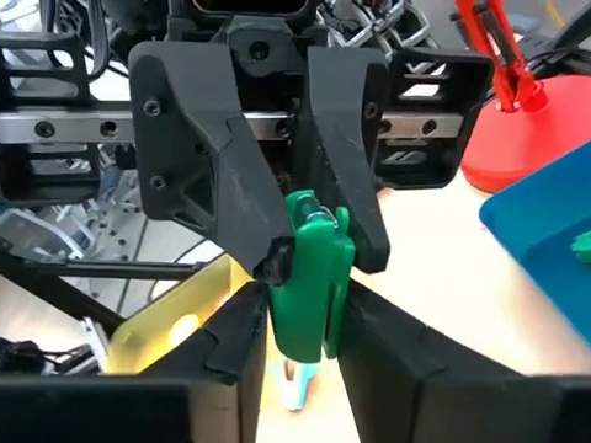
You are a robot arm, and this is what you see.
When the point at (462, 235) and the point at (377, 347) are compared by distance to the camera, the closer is the point at (377, 347).
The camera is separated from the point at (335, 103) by 124 mm.
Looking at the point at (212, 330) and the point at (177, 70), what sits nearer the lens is the point at (212, 330).
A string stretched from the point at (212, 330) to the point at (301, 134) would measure 80 mm.
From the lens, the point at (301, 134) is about 132 mm away.
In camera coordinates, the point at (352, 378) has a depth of 89 mm.
